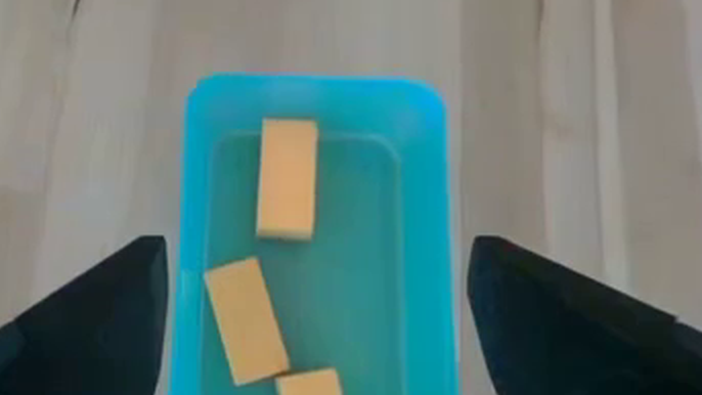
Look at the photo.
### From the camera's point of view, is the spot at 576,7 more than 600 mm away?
No.

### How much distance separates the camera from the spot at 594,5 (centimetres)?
44.6 cm.

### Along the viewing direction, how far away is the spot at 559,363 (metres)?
I'd estimate 0.086 m.

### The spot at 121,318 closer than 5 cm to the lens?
No.

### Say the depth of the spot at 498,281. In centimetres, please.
Around 10.0 cm.

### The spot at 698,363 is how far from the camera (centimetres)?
It's about 7.3 cm away.

